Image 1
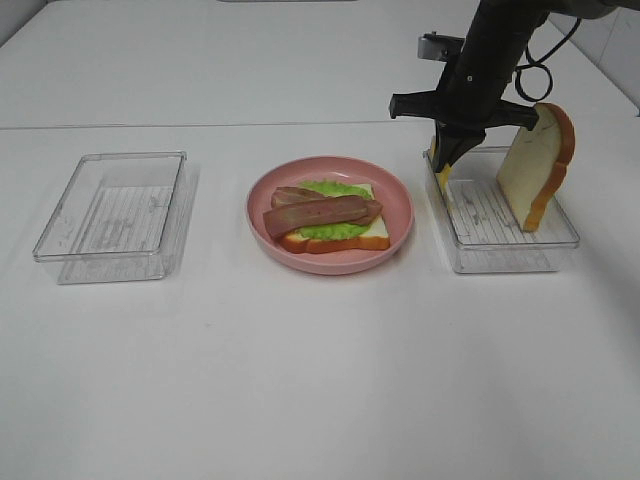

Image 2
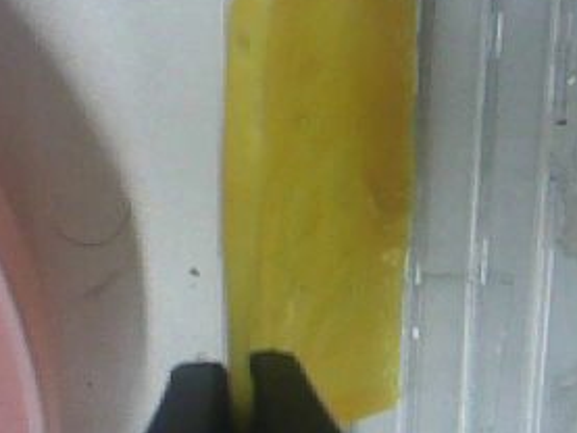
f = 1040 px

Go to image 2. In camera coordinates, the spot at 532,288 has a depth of 19 centimeters.
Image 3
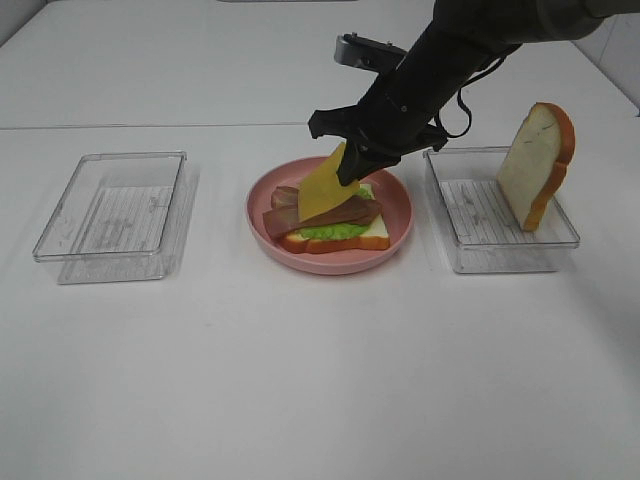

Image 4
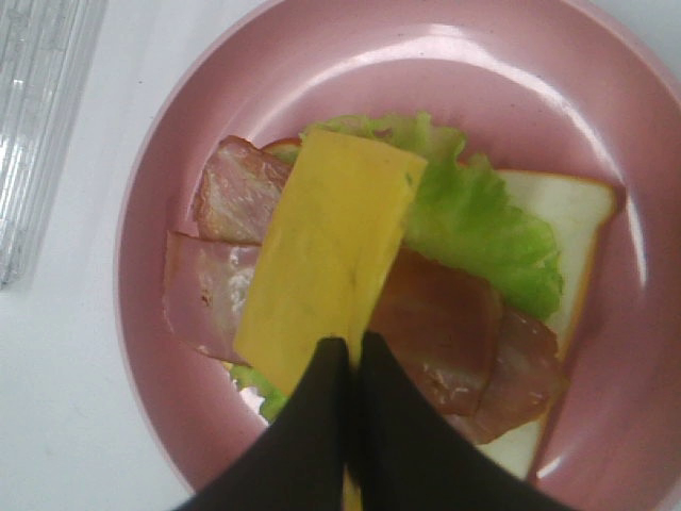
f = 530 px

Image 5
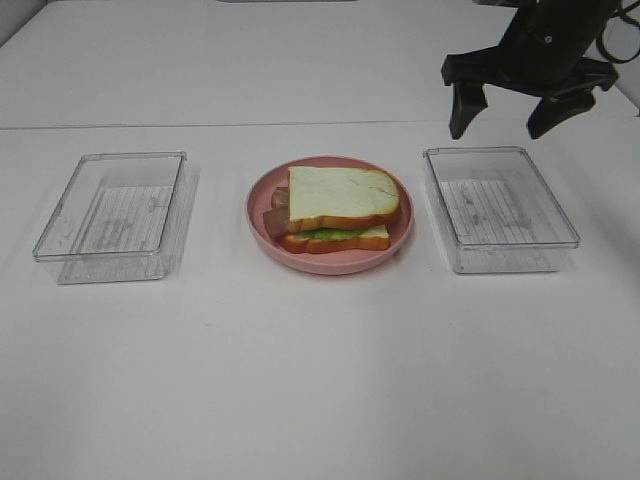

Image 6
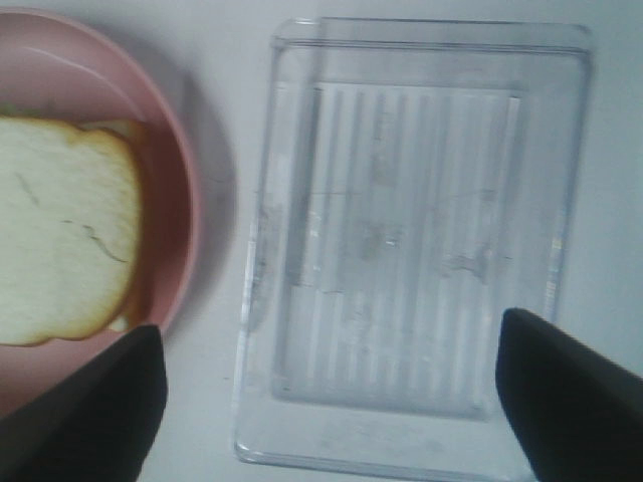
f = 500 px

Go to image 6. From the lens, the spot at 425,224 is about 26 centimeters away.
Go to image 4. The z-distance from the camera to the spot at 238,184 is 19 centimeters.
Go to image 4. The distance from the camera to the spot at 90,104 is 26 centimeters.
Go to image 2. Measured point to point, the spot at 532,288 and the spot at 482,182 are 2 centimeters apart.
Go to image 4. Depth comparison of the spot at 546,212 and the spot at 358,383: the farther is the spot at 546,212.
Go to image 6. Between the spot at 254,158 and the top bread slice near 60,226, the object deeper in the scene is the spot at 254,158.
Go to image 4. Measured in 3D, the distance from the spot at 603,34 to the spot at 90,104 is 22 centimeters.
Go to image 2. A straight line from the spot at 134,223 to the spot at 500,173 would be 7 centimeters long.
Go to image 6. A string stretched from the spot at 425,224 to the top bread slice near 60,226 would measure 17 centimeters.
